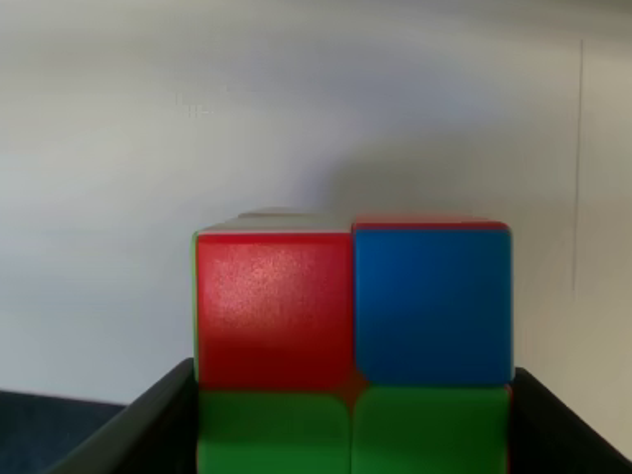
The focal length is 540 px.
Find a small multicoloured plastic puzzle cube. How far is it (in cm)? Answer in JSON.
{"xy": [353, 310], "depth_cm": 8.3}
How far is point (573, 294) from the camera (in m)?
0.212
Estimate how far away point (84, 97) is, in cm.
20.4
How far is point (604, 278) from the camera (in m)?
0.215
